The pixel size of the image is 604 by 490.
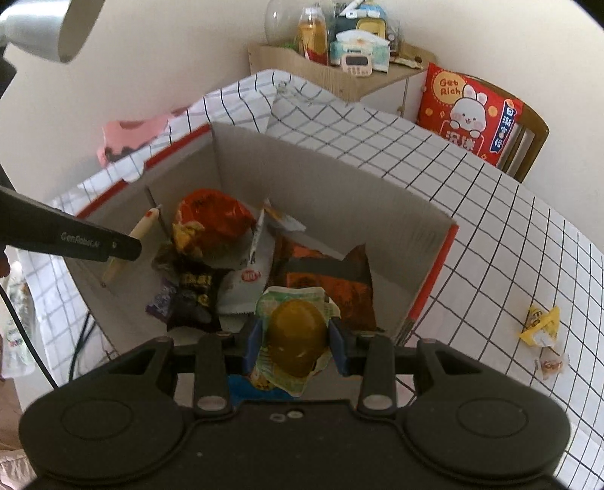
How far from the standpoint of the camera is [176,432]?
44 millimetres

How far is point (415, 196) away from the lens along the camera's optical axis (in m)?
0.199

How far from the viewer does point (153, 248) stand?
1.001ft

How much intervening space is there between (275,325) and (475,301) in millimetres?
243

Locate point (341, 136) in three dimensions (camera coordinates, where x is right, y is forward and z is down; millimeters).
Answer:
(76, 452, -208)

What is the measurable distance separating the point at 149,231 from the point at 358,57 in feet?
2.028

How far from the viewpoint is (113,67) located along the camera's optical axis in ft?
1.273

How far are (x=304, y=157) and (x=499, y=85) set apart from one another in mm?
967

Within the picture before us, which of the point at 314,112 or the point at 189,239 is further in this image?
the point at 314,112

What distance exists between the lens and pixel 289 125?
47.6 centimetres

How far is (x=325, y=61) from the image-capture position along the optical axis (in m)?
0.553

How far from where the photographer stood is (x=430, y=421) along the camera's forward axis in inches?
1.83

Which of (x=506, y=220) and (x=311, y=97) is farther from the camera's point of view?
(x=311, y=97)

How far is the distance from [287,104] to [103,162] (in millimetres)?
379

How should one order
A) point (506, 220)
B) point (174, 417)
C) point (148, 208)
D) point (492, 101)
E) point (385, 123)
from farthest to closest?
point (492, 101), point (385, 123), point (506, 220), point (148, 208), point (174, 417)

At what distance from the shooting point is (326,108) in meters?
0.491

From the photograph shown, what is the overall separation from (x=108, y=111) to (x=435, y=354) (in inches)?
26.54

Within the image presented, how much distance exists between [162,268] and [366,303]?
203mm

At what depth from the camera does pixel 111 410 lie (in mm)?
46

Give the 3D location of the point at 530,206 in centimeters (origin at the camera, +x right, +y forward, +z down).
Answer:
(39.4, 34.6, -8.4)

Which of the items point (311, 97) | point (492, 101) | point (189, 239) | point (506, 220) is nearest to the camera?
point (189, 239)

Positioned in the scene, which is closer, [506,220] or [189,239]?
[189,239]

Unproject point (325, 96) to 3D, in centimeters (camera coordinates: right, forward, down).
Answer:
(6.3, 54.5, -35.2)
